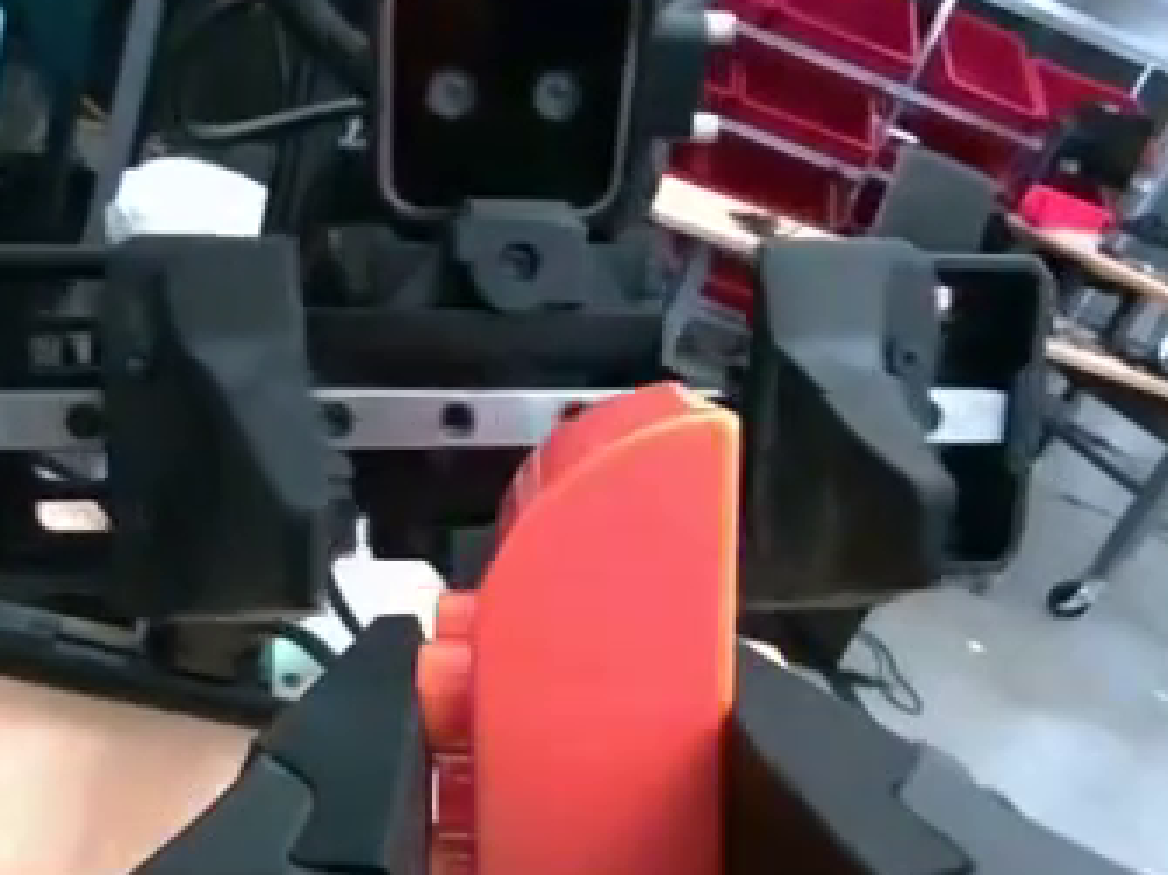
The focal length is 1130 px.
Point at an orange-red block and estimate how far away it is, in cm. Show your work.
Location: (604, 674)
Edges: (422, 697), (728, 710)
Apparent size = sqrt((728 - 422)^2 + (710 - 697)^2) = 306 px
True size ≈ 2.3 cm
Depth = focal length * true size / apparent size = 1130 * 2.3 / 306 = 8.5 cm
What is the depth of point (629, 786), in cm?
8.5
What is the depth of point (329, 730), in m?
0.08
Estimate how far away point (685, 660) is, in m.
0.08
